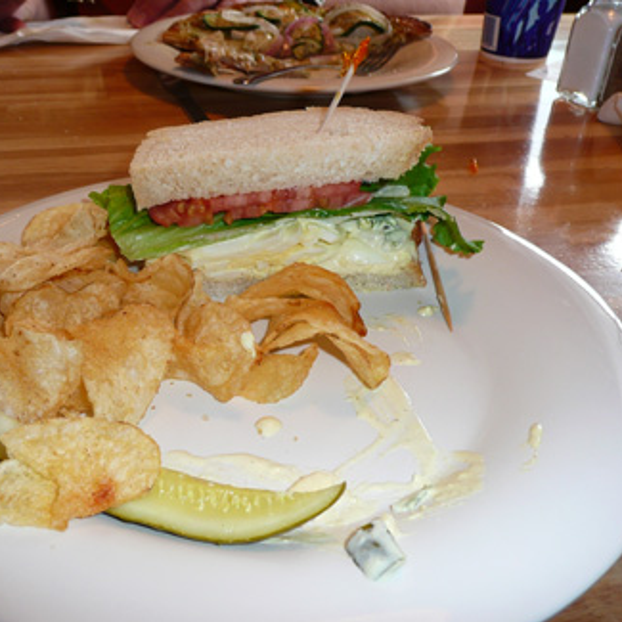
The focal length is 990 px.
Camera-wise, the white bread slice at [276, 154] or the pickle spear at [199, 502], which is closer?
The pickle spear
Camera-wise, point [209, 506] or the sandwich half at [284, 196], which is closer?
Point [209, 506]
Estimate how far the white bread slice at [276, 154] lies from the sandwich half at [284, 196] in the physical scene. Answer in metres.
About 0.021 m
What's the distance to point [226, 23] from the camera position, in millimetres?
About 616 mm
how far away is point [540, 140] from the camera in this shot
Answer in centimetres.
About 57.1 cm
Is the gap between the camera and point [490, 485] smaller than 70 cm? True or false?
True
